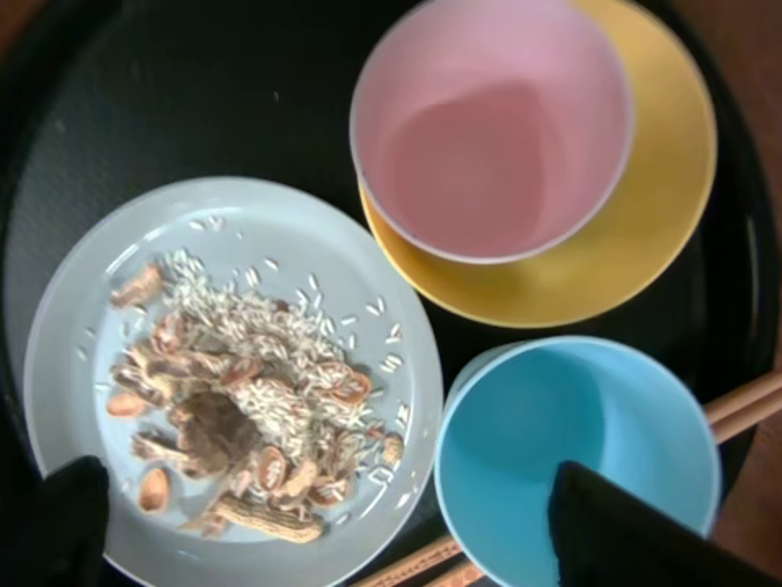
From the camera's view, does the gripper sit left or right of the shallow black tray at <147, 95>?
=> right
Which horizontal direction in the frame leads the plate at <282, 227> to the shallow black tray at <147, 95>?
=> left
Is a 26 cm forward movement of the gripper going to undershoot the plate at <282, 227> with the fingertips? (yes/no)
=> no
